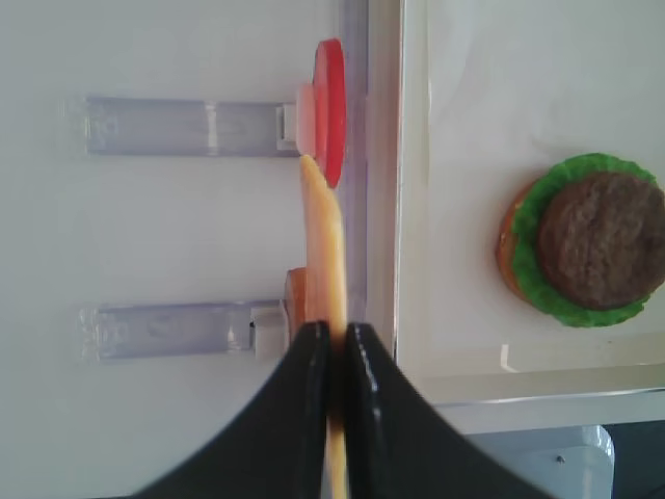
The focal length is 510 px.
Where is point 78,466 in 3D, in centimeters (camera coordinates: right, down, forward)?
(-16.3, 15.2, 32.7)

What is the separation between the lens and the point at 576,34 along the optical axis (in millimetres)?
352

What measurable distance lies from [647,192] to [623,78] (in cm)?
9.0

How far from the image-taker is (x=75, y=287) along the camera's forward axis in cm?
31.5

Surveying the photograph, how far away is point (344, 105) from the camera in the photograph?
25.7cm

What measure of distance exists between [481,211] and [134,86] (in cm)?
24.0

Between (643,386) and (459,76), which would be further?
(643,386)

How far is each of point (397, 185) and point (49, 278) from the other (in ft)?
0.733

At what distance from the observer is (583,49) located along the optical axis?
353 millimetres

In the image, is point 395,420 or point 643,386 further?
point 643,386

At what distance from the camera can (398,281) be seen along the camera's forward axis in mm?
341

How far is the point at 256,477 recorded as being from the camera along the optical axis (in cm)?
6.0

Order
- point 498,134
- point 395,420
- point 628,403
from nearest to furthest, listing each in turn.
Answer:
point 395,420 → point 498,134 → point 628,403

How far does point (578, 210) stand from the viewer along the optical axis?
31.9 centimetres

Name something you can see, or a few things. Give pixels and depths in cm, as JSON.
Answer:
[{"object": "upright red tomato disc", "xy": [330, 110], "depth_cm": 25.8}]

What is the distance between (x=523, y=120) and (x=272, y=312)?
214mm

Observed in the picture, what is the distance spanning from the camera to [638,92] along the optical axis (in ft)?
1.186

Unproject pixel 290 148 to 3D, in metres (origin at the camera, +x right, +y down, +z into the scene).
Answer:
(-0.028, -0.050, 0.325)
